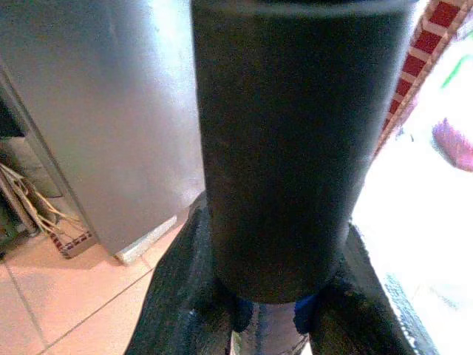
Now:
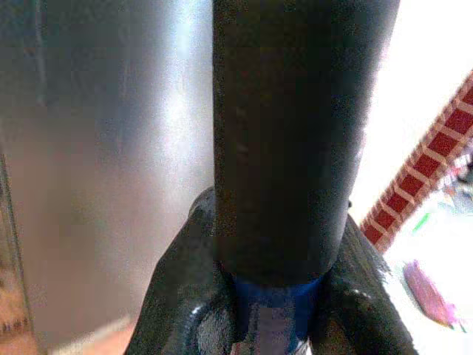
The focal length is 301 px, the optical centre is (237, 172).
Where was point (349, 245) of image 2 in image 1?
on the gripper
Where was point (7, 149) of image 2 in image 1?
out of view
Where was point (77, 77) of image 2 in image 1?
out of view
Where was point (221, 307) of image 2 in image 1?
on the gripper
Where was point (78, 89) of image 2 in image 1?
out of view
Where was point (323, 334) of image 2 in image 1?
on the gripper
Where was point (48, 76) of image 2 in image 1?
out of view
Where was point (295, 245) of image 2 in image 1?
on the gripper
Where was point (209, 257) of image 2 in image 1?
on the gripper
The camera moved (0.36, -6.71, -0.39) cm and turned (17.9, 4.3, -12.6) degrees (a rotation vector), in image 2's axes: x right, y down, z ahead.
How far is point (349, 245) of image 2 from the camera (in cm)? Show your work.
Match in image 1: it moves with the camera, so can't triangulate
Estimated depth ≈ 6.6 cm
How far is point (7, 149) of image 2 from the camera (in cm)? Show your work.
Match in image 1: out of view, so can't triangulate
Estimated depth ≈ 38.8 cm
